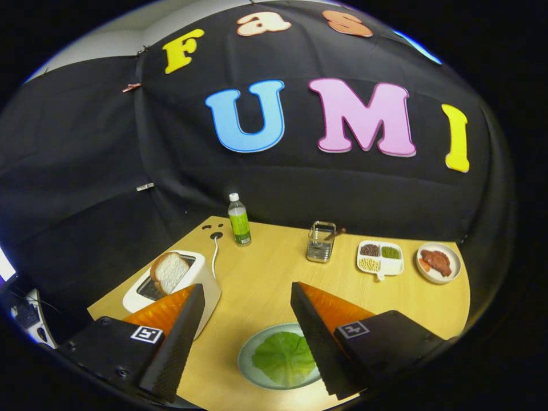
Estimate depth: the light wooden tabletop at (x=266, y=274). Answer: 50.4 cm
Which is at a greater distance from the camera, the brown crust at (x=169, y=272) or pixel (x=142, y=119)? Answer: Pixel (x=142, y=119)
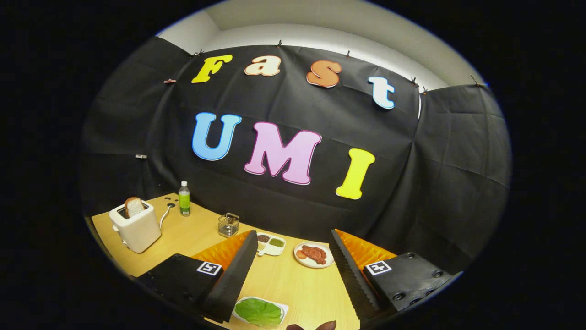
Estimate depth: the green-labelled bottle at (x=184, y=199). Answer: 59.2 cm
Which is at a greater distance from the camera, the wooden table at (x=192, y=236) or the square black-and-white marker tag at (x=209, y=267)? Answer: The wooden table
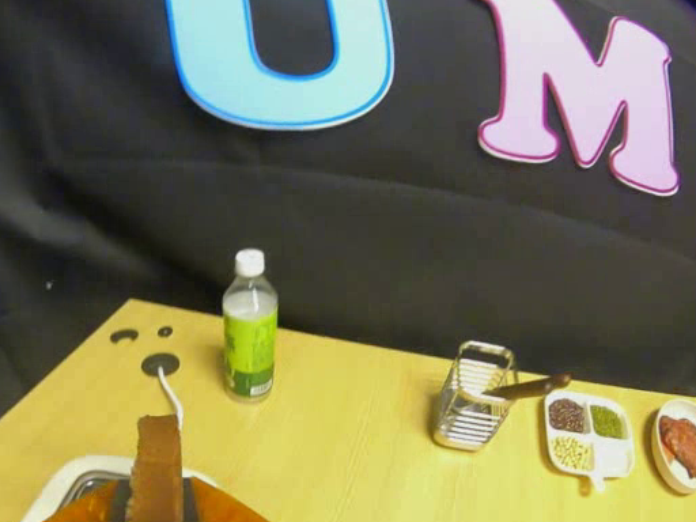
Estimate depth: the wooden table at (x=369, y=510). Answer: 38.5 cm
Which is at a greater distance from the camera, the green-labelled bottle at (x=252, y=326) or the white toaster at (x=67, y=483)? Answer: The green-labelled bottle
